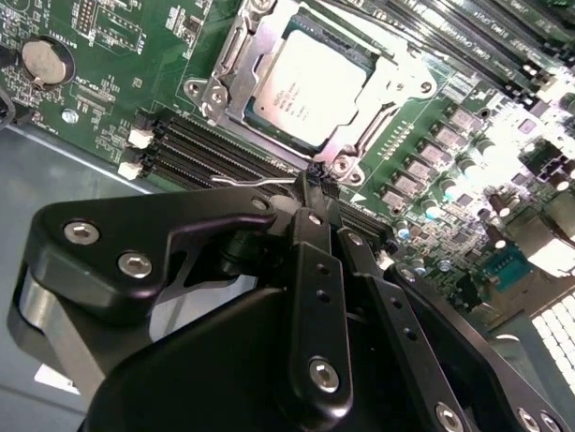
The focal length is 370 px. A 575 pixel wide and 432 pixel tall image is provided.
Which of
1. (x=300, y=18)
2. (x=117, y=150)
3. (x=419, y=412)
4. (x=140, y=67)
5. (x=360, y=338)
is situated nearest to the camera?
(x=419, y=412)

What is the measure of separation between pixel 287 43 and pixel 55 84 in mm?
115

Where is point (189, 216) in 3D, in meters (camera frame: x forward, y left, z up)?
(0.092, 0.024, 0.000)

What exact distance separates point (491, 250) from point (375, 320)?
0.545 feet

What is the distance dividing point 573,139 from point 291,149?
0.14m

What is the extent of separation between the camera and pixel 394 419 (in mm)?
69

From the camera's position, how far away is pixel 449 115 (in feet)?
0.57

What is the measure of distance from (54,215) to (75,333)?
2.4 cm

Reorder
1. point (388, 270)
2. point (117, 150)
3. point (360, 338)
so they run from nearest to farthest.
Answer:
point (360, 338)
point (388, 270)
point (117, 150)

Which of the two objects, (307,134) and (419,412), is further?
(307,134)

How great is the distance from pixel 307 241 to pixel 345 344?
3.9 centimetres

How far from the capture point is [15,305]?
0.251 feet

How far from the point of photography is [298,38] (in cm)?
15.6

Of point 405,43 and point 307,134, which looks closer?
point 405,43

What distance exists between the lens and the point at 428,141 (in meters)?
0.18

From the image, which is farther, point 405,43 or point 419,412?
point 405,43

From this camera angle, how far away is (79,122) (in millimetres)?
194

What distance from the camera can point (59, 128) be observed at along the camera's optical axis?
197mm

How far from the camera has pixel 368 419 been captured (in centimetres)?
6.7

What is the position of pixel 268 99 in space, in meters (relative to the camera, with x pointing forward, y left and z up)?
(0.171, 0.009, 0.054)

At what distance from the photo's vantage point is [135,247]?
7.5 cm

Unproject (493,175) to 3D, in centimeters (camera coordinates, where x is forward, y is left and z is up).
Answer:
(19.3, -10.8, 2.1)

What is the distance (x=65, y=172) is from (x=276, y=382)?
6.89 inches
